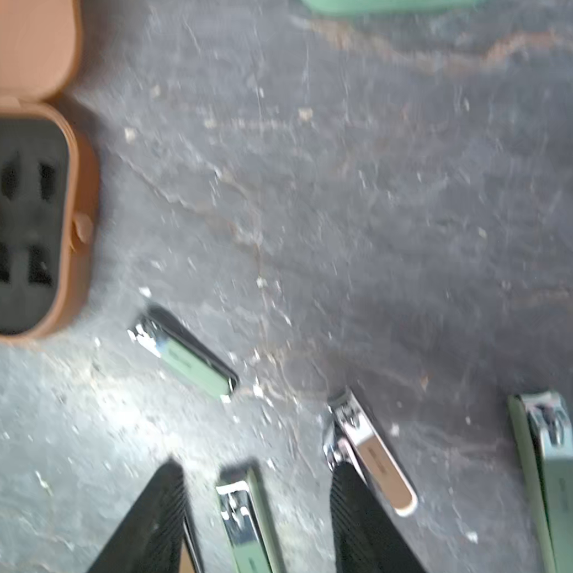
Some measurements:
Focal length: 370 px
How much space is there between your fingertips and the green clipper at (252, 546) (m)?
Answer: 0.088 m
